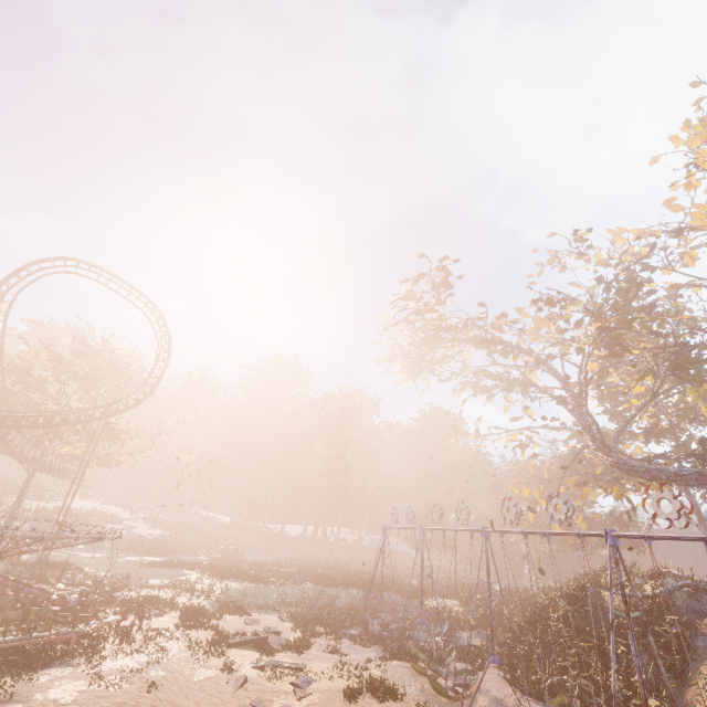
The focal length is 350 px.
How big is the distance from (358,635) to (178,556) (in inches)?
1190

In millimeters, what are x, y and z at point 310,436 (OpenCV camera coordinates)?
(-8866, 17386, 73688)

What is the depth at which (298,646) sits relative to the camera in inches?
673

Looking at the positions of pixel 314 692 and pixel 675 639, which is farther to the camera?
pixel 675 639

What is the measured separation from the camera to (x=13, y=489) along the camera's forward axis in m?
48.8

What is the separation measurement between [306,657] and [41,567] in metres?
20.7

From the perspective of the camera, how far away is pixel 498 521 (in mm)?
60125

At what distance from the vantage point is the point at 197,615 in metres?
20.0

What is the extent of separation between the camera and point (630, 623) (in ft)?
30.9

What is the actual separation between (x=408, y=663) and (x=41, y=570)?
24316 mm

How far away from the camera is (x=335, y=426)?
260 feet

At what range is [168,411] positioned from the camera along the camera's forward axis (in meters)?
77.9

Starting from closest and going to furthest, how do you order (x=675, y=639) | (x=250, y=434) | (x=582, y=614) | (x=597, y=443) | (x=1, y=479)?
1. (x=675, y=639)
2. (x=582, y=614)
3. (x=597, y=443)
4. (x=1, y=479)
5. (x=250, y=434)

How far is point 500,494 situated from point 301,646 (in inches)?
2384

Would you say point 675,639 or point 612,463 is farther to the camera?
point 612,463

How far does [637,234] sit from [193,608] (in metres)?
37.0

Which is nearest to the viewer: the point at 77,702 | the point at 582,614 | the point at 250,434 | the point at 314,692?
the point at 77,702

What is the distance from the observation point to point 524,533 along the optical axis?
13.4 m

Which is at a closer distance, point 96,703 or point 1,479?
point 96,703

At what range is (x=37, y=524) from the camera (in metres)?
38.8

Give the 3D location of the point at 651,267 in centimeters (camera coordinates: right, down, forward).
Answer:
(1899, -546, 2255)

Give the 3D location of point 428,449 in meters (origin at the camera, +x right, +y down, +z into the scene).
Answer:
(13.82, 17.71, 65.50)

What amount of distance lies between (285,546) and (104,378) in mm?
44382
